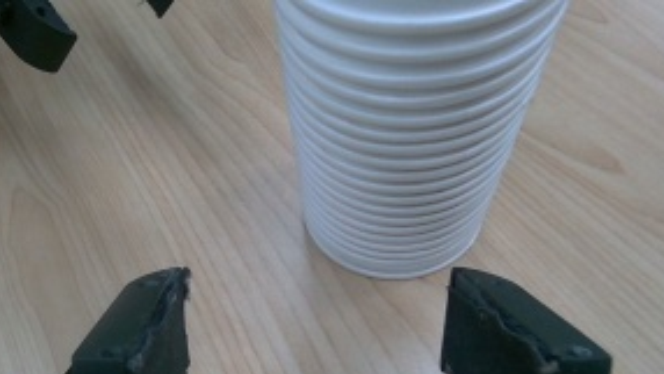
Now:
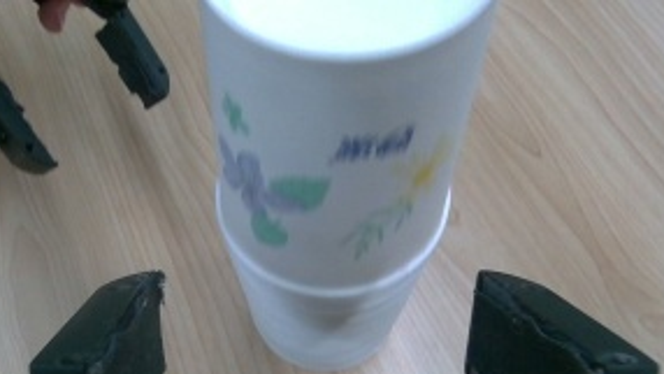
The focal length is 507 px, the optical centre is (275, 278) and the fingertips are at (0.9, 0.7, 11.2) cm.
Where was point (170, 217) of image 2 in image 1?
[191, 148]
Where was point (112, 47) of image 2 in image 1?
out of view
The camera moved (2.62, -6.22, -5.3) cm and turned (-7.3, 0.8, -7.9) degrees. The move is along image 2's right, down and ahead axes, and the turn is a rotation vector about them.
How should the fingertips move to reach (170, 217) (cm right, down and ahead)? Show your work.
Same point in image 1: (191, 148)
Lens distortion: small
With the camera's turn undone = (191, 148) rotated by (7.3, -0.8, 7.9) degrees = (204, 65)
Shift in y = 65 - 217 = -152 px
Pixels from centre = 65 - 278 = -213 px
Depth = (focal length * move down - pixels from centre * move ahead) / shift = (507 * (-6.22) - (-213) * (-5.3)) / (-152) = (-3153.54 - 1128.9) / (-152) = -4282.44 / (-152) = 28.2 cm
Right of the camera = (x - centre x) * depth / focal length = (170 - 275) * 28.2 / 507 = -5.8 cm
Down from the camera = (y - centre y) * depth / focal length = (217 - 278) * 28.2 / 507 = -3.4 cm
Offset = (right, down, depth) - fingertips = (-5.8, -3.4, 28.2) - (0.9, 0.7, 11.2) = (-6.7, -4.1, 17.0) cm
Would closing now pinch that exact spot? no
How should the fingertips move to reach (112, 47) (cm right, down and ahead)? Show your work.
Same point in image 1: out of view, so can't triangulate
Estimated depth ≈ 23.4 cm
Right of the camera = (x - centre x) * depth / focal length = (112 - 275) * 23.4 / 507 = -7.5 cm
Down from the camera = (y - centre y) * depth / focal length = (47 - 278) * 23.4 / 507 = -10.7 cm
Offset = (right, down, depth) - fingertips = (-7.5, -10.7, 23.4) - (0.9, 0.7, 11.2) = (-8.4, -11.4, 12.2) cm
Would closing now pinch that exact spot? no
